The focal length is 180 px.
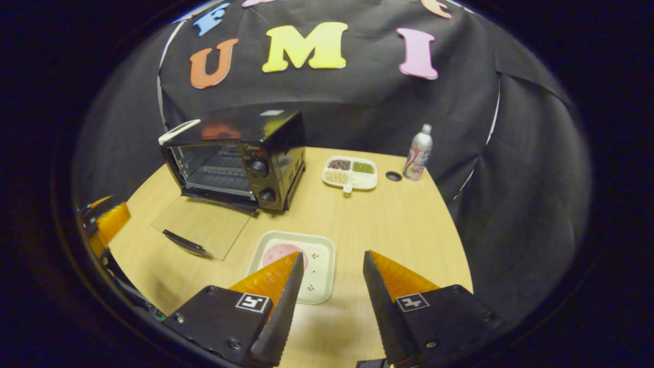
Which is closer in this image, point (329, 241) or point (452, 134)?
point (329, 241)

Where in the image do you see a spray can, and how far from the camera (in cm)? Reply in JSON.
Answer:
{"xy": [419, 152], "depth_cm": 41.7}

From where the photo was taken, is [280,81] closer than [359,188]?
No

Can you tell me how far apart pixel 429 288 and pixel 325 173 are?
43.1 cm

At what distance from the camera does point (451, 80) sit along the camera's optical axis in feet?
1.395

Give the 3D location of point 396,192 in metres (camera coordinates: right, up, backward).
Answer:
(0.185, -0.024, -0.441)

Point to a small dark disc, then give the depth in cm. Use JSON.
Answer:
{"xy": [393, 176], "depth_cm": 50.4}

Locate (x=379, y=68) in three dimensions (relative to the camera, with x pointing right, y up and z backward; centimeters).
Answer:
(18.9, 48.2, -47.8)

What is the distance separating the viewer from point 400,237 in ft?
1.039

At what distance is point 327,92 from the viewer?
1.890ft

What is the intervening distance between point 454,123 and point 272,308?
0.807 m

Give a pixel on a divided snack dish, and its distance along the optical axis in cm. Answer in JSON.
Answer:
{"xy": [350, 173], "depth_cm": 48.6}

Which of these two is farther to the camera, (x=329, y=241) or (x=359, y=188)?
(x=359, y=188)

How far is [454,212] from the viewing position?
2.426 feet

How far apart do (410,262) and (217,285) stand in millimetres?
359

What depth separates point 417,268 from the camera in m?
0.253

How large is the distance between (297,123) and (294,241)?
0.298 m

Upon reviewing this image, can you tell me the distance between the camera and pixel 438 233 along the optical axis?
31.8cm

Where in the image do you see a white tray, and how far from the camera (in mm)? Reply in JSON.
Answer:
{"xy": [314, 262], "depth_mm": 277}

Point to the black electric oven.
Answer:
[237,159]

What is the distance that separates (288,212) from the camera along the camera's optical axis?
1.238ft

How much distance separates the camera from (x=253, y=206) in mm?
346
